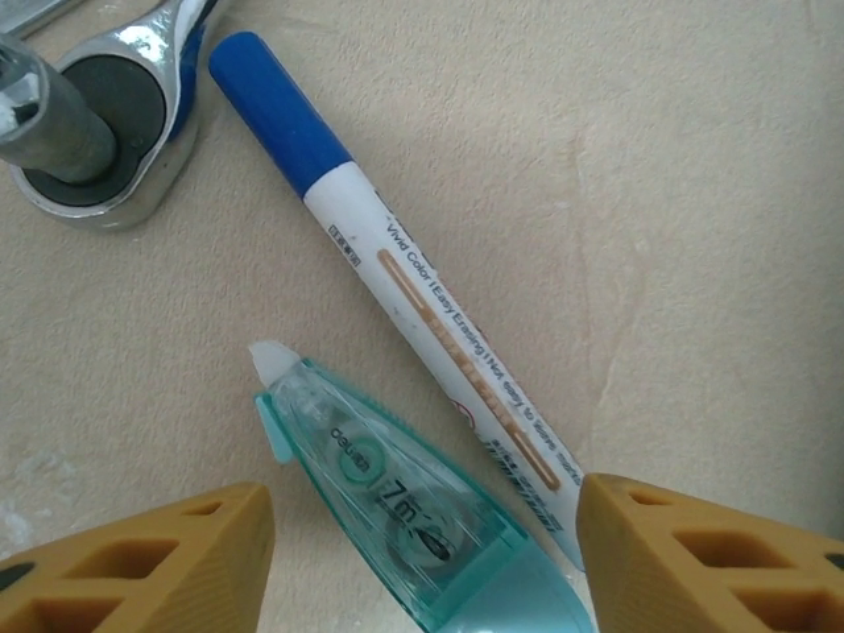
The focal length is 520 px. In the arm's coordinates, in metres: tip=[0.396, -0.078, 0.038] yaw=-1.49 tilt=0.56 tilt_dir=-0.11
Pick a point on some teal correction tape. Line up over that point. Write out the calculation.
Teal correction tape: at (408, 508)
Where the gripper would land: (418, 495)
Offset right in the picture ≈ -0.002 m
Offset up in the picture ≈ -0.003 m
Picture right, in the arm's axes = (cos(yaw), sin(yaw)) = (cos(-1.49), sin(-1.49)) = (0.081, -0.997)
Picture up, in the arm's axes = (-sin(yaw), cos(yaw)) = (0.997, 0.081)
Move = offset right × picture right + offset up × picture up = -0.002 × (0.081, -0.997) + (-0.003) × (0.997, 0.081) = (-0.003, 0.002) m
New position = tip + move = (0.396, -0.078) + (-0.003, 0.002) = (0.393, -0.076) m
Length of the move = √((-0.003)² + 0.002²) = 0.004 m
Lined up to begin with (within 0.02 m)? 0.004 < 0.02, so yes
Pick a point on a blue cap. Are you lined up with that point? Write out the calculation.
Blue cap: at (280, 111)
Where the gripper would land: (418, 495)
Offset right in the picture ≈ -0.028 m
Offset up in the picture ≈ 0.075 m
Picture right, in the arm's axes = (cos(yaw), sin(yaw)) = (cos(-1.49), sin(-1.49)) = (0.081, -0.997)
Picture up, in the arm's axes = (-sin(yaw), cos(yaw)) = (0.997, 0.081)
Move = offset right × picture right + offset up × picture up = -0.028 × (0.081, -0.997) + 0.075 × (0.997, 0.081) = (0.073, 0.034) m
New position = tip + move = (0.396, -0.078) + (0.073, 0.034) = (0.469, -0.044) m
Length of the move = √(0.073² + 0.034²) = 0.081 m
Lined up (within 0.02 m)? 0.081 ≥ 0.02, so no
